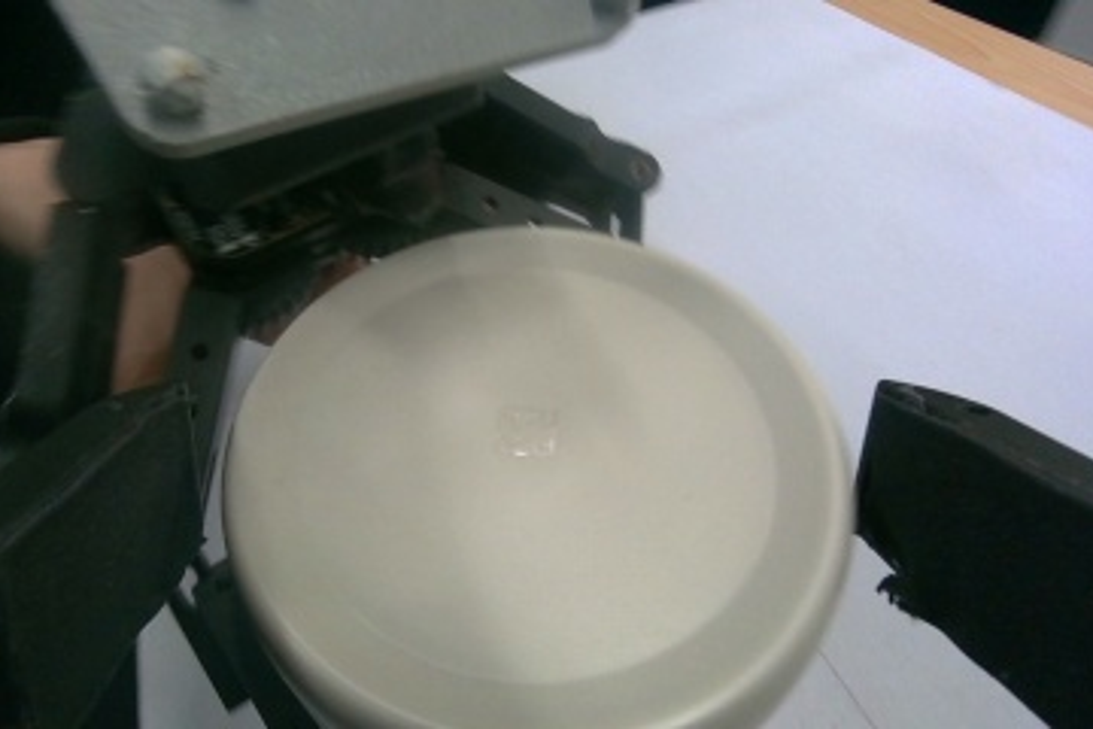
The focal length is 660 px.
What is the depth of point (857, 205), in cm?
32.8
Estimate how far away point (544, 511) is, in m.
0.08
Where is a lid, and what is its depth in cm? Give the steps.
Position in the image: (538, 496)
Opposite edges: (229, 478), (845, 478)
Span in pixels = 845 - 229 = 616 px
Physical span: about 7.4 cm
Depth = focal length * physical span / span in pixels = 660 * 7.4 / 616 = 7.9 cm
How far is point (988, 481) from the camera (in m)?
0.07
